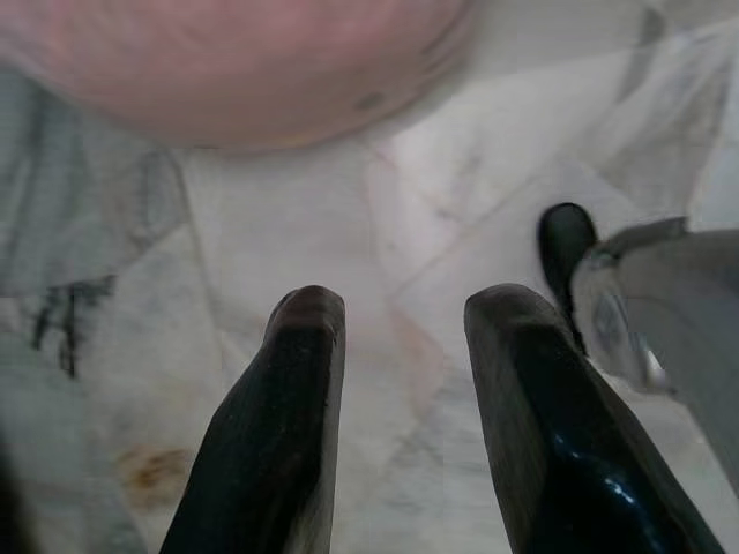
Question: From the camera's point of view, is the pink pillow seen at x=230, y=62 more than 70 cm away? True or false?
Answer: False

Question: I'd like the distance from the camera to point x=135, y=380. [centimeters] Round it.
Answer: 78 cm

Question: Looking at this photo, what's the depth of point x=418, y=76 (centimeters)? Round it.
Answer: 47 cm

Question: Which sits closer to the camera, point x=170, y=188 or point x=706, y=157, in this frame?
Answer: Point x=706, y=157

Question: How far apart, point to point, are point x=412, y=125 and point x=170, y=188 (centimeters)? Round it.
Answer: 36 cm

